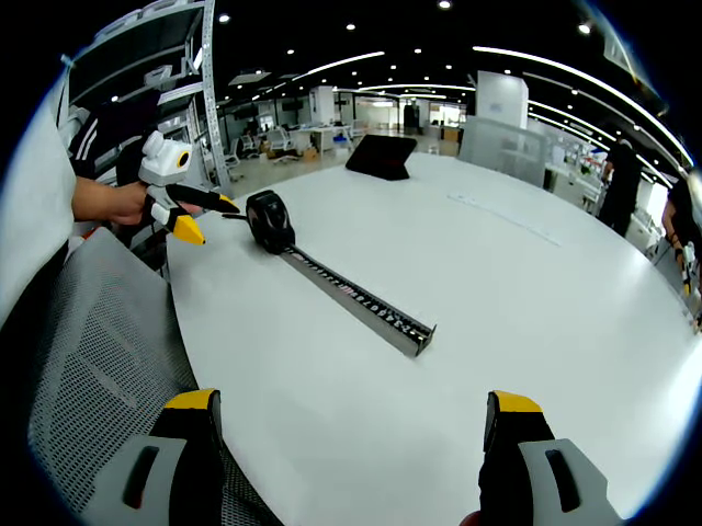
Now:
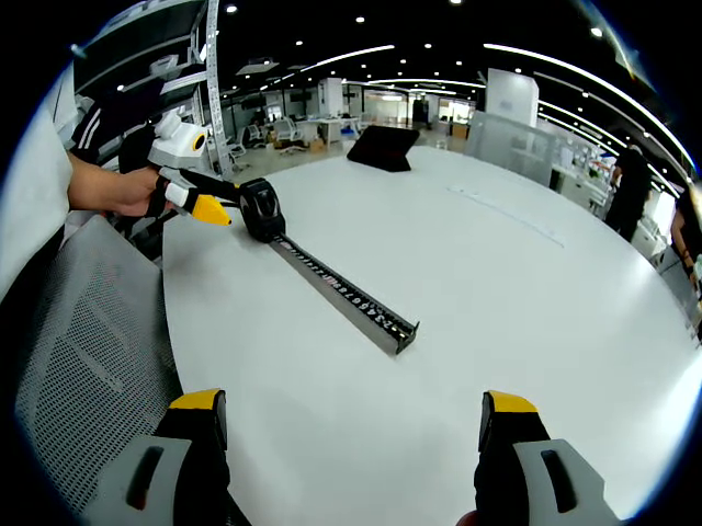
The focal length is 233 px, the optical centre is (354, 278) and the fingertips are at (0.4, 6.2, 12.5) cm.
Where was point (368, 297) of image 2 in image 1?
[385, 304]
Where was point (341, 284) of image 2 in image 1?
[358, 293]
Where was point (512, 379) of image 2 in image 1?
[520, 378]
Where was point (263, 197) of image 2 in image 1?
[274, 210]
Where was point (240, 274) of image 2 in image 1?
[251, 284]
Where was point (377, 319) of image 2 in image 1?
[396, 324]
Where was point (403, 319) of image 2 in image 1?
[420, 323]
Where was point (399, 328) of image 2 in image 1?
[418, 331]
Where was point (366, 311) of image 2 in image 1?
[385, 317]
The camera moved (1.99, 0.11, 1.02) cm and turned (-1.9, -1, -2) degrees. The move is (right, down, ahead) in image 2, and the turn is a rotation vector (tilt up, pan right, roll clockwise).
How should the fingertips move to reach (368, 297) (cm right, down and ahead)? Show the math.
Match in image 1: (385, 304)
Lens distortion: small
Without the rotation = (385, 304) rotated by (1.9, 1, 2) degrees = (388, 297)
Disparity in x = 388 - 368 = 20 px
Pixels from centre = 388 - 354 = 34 px
Depth = (focal length · move right - pixels from centre · move ahead) / disparity = (233 · 1.99 - 34 · 1.02) / 20 = (463.67 - 34.68) / 20 = 428.99 / 20 = 21.4 cm
Right of the camera = (x - centre x) · depth / focal length = (368 - 354) · 21.4 / 233 = 1.3 cm
Down from the camera = (y - centre y) · depth / focal length = (297 - 278) · 21.4 / 233 = 1.7 cm
From the fingertips = (right, down, depth) - fingertips = (1.3, 1.7, 21.4) - (0.4, 6.2, 12.5) = (0.9, -4.5, 8.9) cm
Would the fingertips close on that exact spot? no
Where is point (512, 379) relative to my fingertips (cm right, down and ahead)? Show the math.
Match in image 1: (520, 378)
Lens distortion: too large to triangulate
Depth ≈ 15.4 cm
Right of the camera ≈ 13.8 cm
Down from the camera ≈ 8.9 cm
From the fingertips = (right, down, depth) - fingertips = (13.8, 8.9, 15.4) - (0.4, 6.2, 12.5) = (13.4, 2.7, 2.9) cm
Would the fingertips close on that exact spot? no
